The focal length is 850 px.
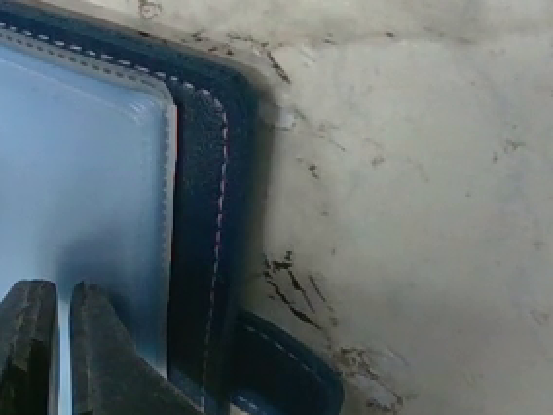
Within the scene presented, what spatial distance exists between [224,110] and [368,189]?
0.021 m

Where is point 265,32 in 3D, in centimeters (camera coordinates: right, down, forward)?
(-0.2, -2.3, 11.0)

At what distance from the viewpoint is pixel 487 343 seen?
11.7cm

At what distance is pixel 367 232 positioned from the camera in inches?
4.65

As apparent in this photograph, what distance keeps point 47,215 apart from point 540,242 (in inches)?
2.97

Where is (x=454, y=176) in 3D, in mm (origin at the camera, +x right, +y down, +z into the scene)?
(20, -4, 107)

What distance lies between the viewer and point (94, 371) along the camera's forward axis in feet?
0.321

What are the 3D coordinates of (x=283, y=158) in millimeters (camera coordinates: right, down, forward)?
(0, -7, 119)

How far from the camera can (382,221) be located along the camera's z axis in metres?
0.116

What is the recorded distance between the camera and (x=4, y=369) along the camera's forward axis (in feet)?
0.314

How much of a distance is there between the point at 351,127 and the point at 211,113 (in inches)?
0.72

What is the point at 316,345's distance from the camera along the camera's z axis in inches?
5.25

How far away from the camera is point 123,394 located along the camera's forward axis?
0.297 ft

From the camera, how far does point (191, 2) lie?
0.113 meters

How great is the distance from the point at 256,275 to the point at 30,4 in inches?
2.17

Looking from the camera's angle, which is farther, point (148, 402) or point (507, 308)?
point (507, 308)

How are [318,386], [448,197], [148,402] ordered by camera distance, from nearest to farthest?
[148,402] < [448,197] < [318,386]

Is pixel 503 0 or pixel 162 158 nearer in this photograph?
pixel 503 0

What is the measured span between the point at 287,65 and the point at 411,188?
0.072ft

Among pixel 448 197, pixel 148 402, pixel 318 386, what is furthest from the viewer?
pixel 318 386

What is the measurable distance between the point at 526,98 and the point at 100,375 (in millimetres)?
56

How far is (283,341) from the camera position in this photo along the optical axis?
0.440ft
